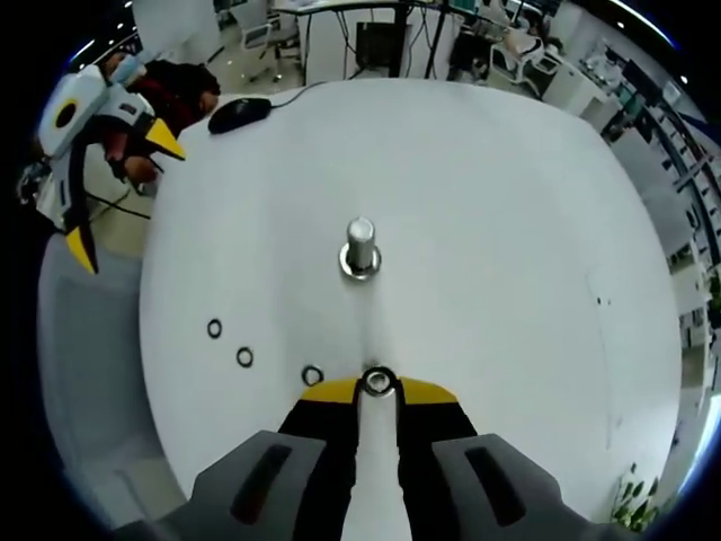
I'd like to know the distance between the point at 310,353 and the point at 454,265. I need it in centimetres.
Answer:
Roughly 15.3 centimeters
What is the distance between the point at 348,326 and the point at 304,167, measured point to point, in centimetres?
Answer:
Roughly 18.4 centimeters
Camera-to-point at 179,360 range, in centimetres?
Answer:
Roughly 17.4 centimeters
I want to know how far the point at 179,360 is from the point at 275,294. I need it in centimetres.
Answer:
Roughly 13.0 centimeters
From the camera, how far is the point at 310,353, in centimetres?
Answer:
Roughly 18.8 centimeters
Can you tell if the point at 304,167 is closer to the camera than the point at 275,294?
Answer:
No
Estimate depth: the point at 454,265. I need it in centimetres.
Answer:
Roughly 21.9 centimeters
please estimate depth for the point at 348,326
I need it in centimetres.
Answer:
Roughly 19.6 centimeters
